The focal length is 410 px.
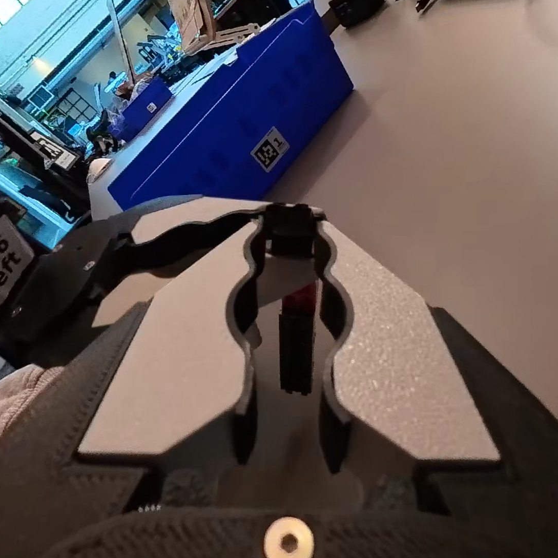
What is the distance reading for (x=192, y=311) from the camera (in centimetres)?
9.2

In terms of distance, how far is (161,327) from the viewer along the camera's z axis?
88 mm

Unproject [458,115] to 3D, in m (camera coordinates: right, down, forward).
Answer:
(0.134, -0.123, 0.297)

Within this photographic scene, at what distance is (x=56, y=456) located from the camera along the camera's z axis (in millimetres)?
66

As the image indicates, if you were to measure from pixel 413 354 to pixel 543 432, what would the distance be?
0.079ft

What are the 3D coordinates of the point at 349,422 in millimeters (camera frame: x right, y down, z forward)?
(12, 24, 71)

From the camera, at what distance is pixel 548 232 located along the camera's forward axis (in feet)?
0.622

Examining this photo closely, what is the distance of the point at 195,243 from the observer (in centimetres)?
19.3

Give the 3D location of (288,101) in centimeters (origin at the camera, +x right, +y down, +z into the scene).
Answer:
(1.0, -19.0, 42.9)

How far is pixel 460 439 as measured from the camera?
2.62 inches

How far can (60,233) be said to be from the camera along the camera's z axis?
4335 millimetres

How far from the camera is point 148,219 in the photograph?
0.684ft

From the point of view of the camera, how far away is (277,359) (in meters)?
0.267

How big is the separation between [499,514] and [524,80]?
0.304 meters
